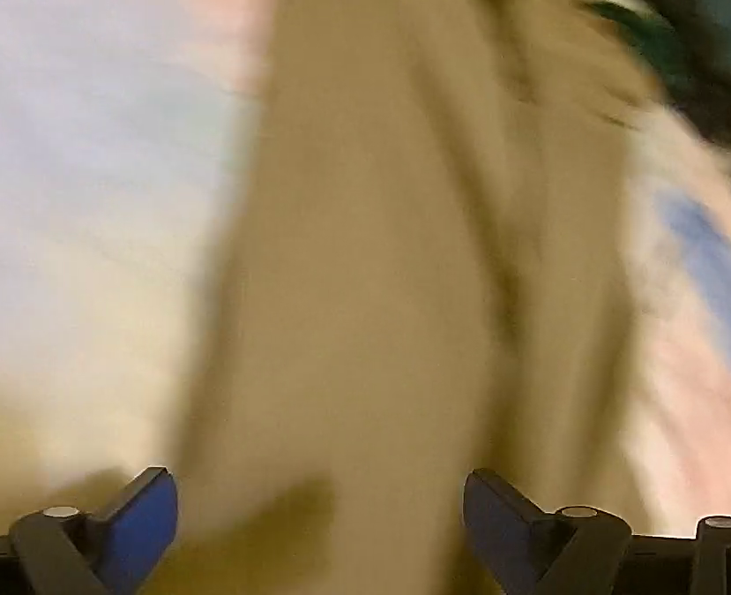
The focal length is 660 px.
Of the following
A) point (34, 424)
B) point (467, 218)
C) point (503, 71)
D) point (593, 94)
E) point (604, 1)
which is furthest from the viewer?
point (604, 1)

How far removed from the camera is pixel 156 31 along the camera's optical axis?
265 millimetres

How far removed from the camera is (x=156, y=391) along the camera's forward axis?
0.624 ft

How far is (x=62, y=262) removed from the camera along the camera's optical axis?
0.627ft

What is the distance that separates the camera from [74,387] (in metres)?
0.176

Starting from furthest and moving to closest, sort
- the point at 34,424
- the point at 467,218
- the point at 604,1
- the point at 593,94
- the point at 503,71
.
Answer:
the point at 604,1
the point at 593,94
the point at 503,71
the point at 467,218
the point at 34,424

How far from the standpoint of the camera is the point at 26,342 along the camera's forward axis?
172 mm

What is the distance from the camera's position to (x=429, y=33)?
14.45 inches

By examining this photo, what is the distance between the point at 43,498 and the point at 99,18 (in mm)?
198

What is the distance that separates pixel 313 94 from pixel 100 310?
0.153 meters

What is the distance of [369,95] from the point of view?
0.313 metres

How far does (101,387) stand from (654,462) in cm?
30.8

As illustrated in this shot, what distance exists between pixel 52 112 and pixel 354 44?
0.555 ft

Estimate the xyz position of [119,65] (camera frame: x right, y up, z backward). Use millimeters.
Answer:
(-98, 95, -243)

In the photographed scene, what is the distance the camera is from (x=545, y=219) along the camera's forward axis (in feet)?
1.139

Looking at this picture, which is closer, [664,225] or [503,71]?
[503,71]

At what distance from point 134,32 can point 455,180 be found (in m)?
0.165

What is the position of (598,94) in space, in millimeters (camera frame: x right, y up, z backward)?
(191, 165, -497)

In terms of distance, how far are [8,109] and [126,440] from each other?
0.124 metres

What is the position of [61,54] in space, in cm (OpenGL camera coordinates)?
(-11.7, 9.7, -22.6)

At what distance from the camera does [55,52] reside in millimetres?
225

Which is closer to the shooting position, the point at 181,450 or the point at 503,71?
the point at 181,450
